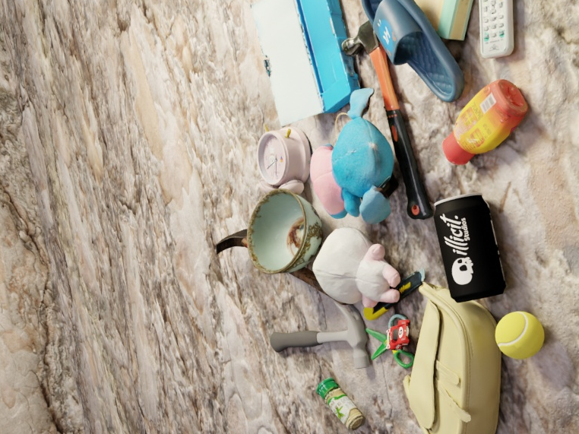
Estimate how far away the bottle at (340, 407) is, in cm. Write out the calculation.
Opposite edges: (322, 381), (359, 426)
Real span ≈ 11.1 cm
Apparent span = √((359 − 322)² + (426 − 381)²) = 58 px
Focal length ≈ 700 px
Depth = focal length × real span / apparent span = 700 × 11.1 / 58 = 134.0 cm
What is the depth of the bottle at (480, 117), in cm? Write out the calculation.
Opposite edges: (518, 88), (447, 159)
Real span ≈ 14.0 cm
Apparent span = √((518 − 447)² + (159 − 88)²) = 100 px
Depth = focal length × real span / apparent span = 700 × 14.0 / 100 = 98.0 cm
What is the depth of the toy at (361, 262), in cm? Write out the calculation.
Opposite edges: (313, 271), (398, 272)
Real span ≈ 14.4 cm
Apparent span = √((398 − 313)² + (272 − 271)²) = 85 px
Depth = focal length × real span / apparent span = 700 × 14.4 / 85 = 118.6 cm
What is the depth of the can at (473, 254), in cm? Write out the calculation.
Opposite edges: (458, 196), (480, 298)
Real span ≈ 15.0 cm
Apparent span = √((480 − 458)² + (298 − 196)²) = 104 px
Depth = focal length × real span / apparent span = 700 × 15.0 / 104 = 101.0 cm
